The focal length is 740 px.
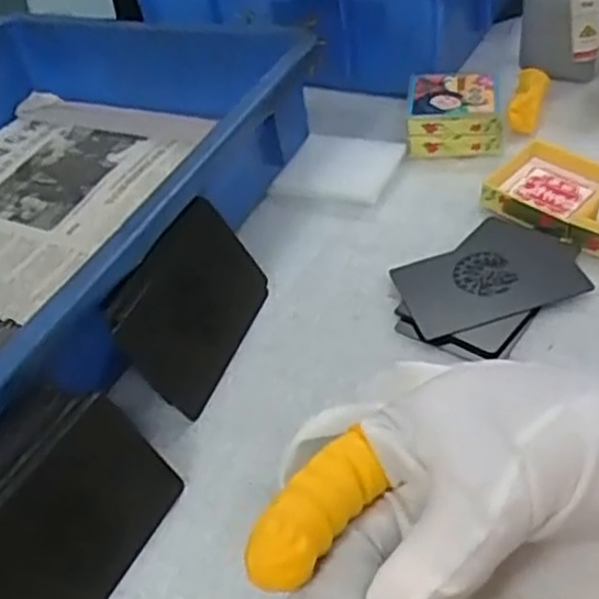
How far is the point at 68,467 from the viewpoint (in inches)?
10.45

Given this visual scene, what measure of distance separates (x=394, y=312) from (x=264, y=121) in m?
0.129

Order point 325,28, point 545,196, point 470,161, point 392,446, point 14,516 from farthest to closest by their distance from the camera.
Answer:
point 325,28 > point 470,161 > point 545,196 > point 14,516 > point 392,446

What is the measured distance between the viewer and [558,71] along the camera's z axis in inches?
18.83

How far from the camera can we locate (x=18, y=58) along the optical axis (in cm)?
52.4

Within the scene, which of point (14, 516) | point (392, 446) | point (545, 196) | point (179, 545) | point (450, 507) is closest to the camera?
point (450, 507)

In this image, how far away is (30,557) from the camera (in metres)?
0.251

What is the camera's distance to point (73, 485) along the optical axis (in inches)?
10.48

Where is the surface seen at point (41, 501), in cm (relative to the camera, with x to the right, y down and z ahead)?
(-8.6, 6.8, 25.7)

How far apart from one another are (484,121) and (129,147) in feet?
0.717

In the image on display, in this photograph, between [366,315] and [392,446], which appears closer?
[392,446]

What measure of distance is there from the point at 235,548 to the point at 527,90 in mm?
321

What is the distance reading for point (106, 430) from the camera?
276mm

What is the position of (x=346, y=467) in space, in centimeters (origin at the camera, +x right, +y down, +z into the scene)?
(1.3, 4.5, 19.6)

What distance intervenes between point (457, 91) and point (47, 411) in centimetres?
30.3

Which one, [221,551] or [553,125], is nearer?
[221,551]

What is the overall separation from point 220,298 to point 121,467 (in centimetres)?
9.3

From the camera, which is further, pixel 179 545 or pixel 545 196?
pixel 545 196

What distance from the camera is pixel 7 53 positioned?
20.50 inches

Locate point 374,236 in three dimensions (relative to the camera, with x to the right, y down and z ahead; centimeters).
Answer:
(4.1, -3.4, 39.4)

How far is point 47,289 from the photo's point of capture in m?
0.402

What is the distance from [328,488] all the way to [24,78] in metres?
0.443

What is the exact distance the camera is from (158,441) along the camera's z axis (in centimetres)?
31.7
